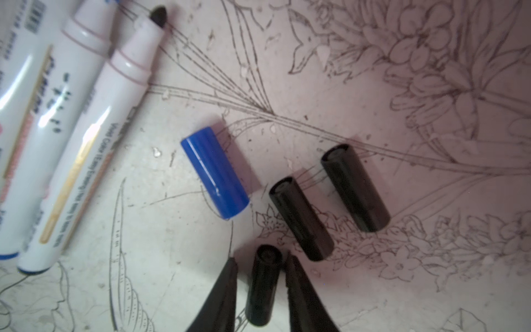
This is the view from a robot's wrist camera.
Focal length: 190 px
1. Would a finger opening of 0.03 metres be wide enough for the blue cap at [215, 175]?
Yes
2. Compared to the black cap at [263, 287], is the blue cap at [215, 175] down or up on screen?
Up
